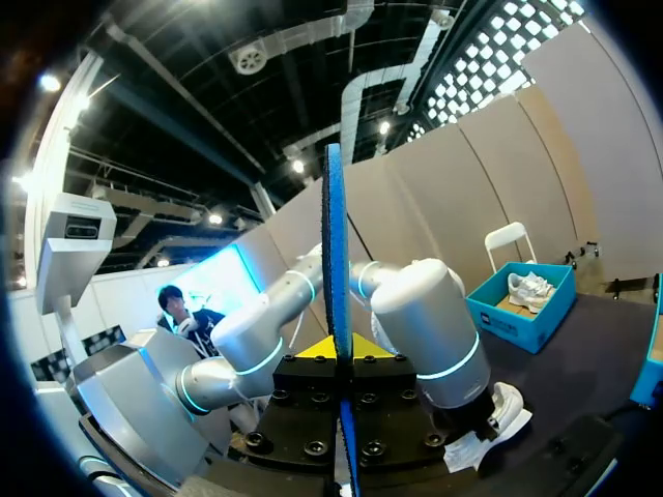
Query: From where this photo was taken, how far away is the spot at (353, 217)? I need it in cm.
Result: 173.9
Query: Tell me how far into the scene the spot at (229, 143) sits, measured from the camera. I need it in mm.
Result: 3882
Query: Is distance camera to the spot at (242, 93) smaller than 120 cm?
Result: No
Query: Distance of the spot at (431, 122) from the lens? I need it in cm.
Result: 468.7
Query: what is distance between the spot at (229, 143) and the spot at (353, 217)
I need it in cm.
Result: 404.3
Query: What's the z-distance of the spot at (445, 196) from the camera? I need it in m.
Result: 1.836
